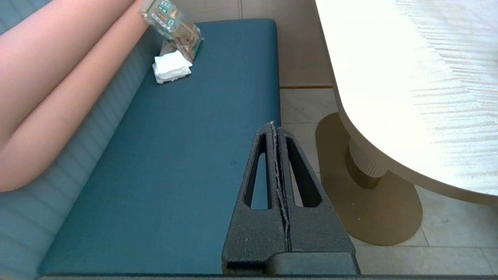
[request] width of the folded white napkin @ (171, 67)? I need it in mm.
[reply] 146 mm
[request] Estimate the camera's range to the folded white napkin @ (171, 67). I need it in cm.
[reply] 94.7 cm
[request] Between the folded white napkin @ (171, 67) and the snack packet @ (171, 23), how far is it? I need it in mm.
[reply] 182 mm
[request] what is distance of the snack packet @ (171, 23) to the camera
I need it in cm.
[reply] 97.4 cm
